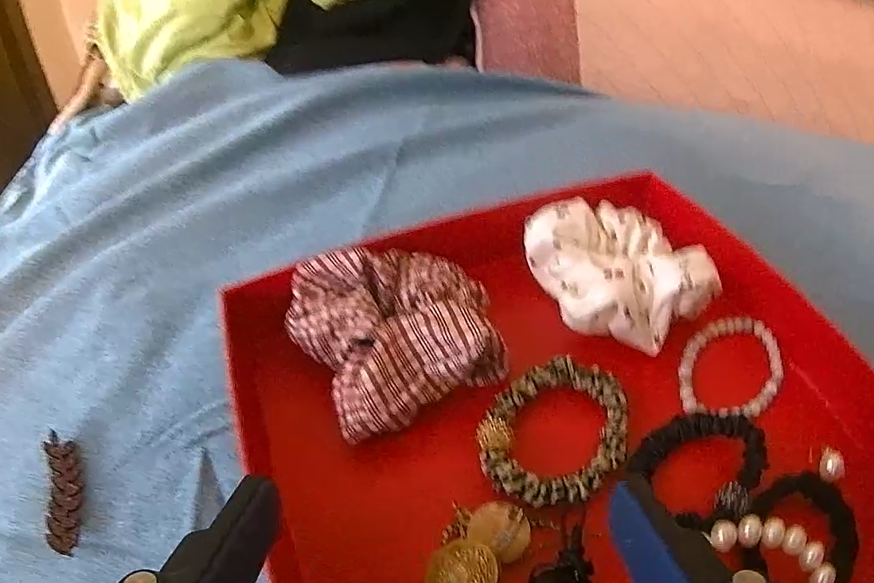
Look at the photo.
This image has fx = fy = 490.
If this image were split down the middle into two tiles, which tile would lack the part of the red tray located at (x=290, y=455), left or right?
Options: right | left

right

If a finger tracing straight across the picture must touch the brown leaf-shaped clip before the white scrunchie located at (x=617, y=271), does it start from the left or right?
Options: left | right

left

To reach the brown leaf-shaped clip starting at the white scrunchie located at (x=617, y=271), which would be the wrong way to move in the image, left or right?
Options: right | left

right

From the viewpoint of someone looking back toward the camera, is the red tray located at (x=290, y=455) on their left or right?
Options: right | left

right

